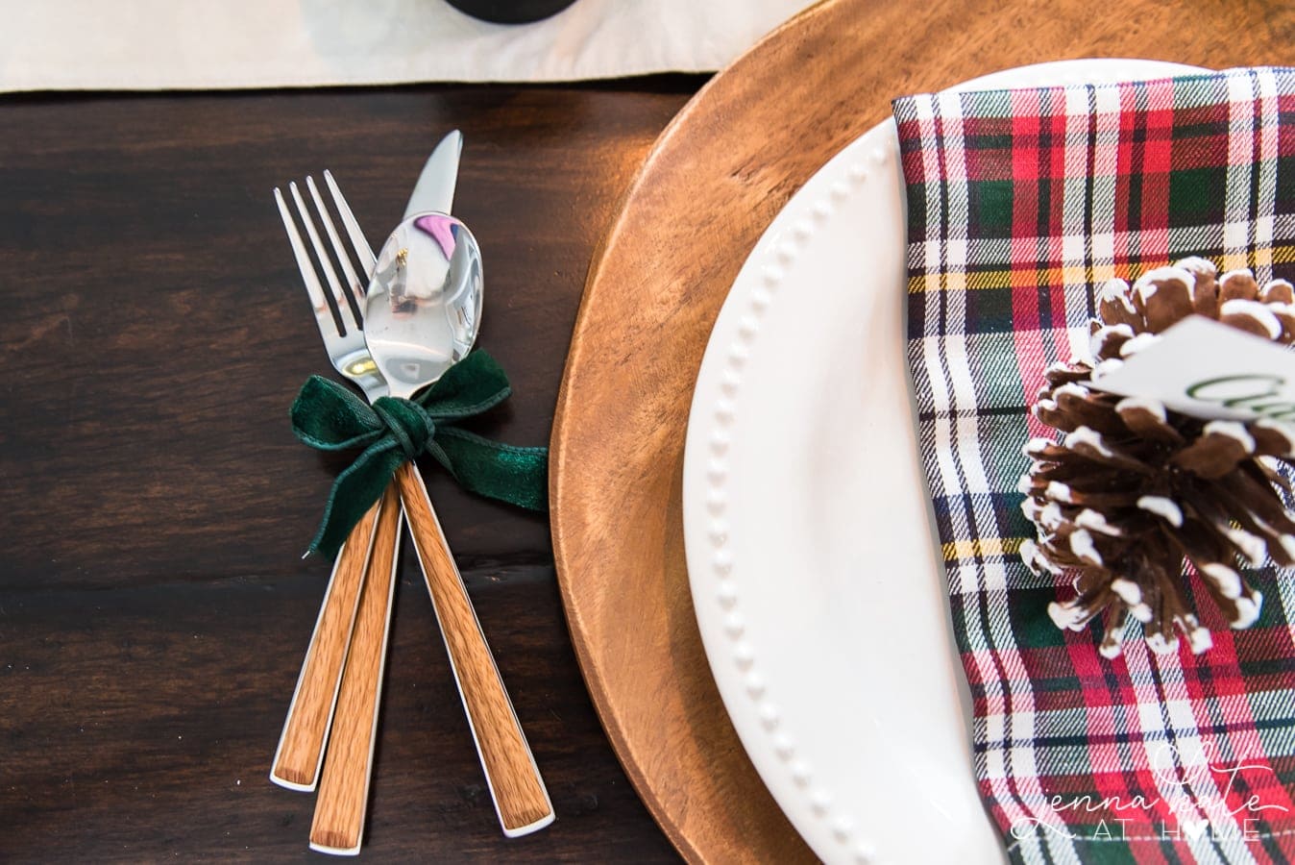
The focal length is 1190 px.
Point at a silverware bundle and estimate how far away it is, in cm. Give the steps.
Pixel: (363, 578)
Edges: (357, 852), (440, 142)
Size in pixels = sqrt((440 - 357)**2 + (852 - 142)**2) = 715 px
Real size ~ 22.5 cm
Depth = focal length * real size / size in pixels = 1190 * 22.5 / 715 = 37.4 cm
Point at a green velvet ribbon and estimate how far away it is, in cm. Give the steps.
Pixel: (412, 440)
Edges: (305, 443), (547, 448)
Size in pixels = sqrt((547 - 305)**2 + (448 - 443)**2) = 242 px
Real size ~ 7.6 cm
Depth = focal length * real size / size in pixels = 1190 * 7.6 / 242 = 37.4 cm
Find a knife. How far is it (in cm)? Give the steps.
Pixel: (373, 596)
Edges: (337, 850), (456, 130)
Size in pixels = sqrt((456 - 337)**2 + (850 - 130)**2) = 730 px
Real size ~ 22.7 cm
Depth = focal length * real size / size in pixels = 1190 * 22.7 / 730 = 37.0 cm
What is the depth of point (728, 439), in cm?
34.5
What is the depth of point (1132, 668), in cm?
34.4
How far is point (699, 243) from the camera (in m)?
0.376
